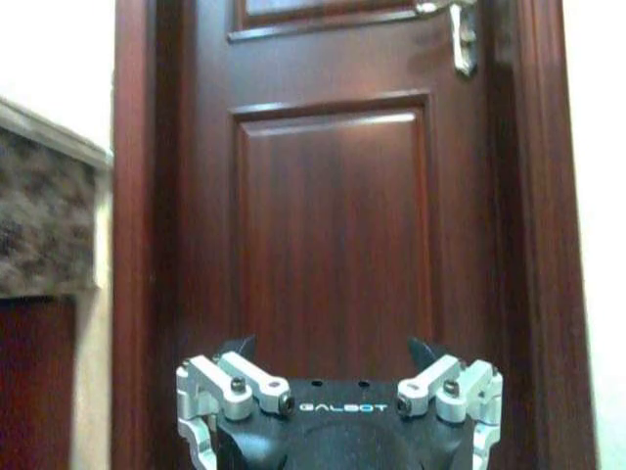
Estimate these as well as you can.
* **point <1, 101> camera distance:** 16.5 inches
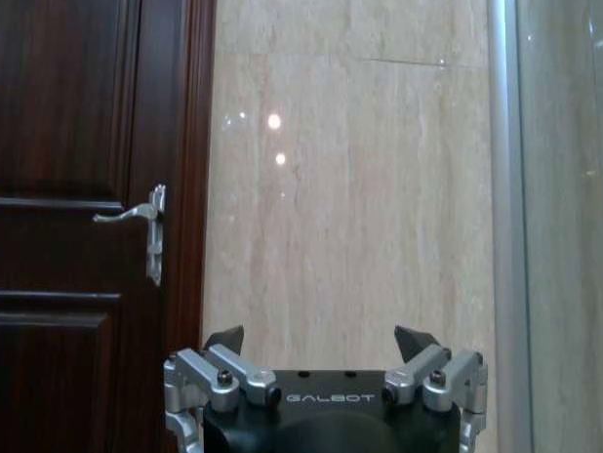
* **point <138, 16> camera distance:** 26.5 inches
